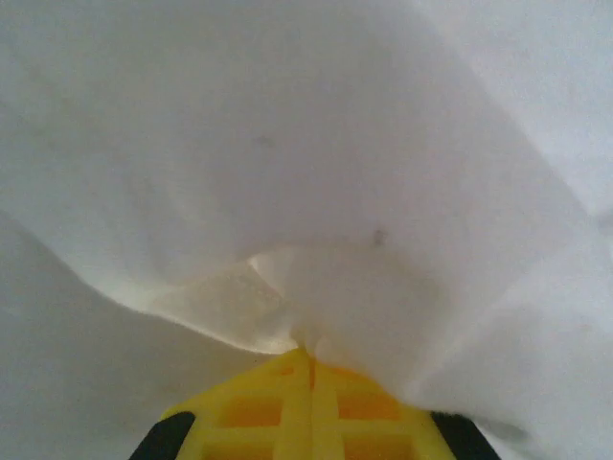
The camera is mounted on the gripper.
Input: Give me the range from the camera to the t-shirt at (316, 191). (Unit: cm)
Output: 7.7 cm or so.
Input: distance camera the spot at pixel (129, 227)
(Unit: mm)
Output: Maybe 67 mm.
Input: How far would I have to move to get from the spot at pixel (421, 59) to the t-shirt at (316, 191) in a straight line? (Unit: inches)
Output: About 1.3 in.
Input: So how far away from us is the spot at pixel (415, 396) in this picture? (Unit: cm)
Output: The camera is 6.8 cm from the spot at pixel (415, 396).
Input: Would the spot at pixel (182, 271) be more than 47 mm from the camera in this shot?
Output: yes
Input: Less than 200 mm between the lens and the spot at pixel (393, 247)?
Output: yes
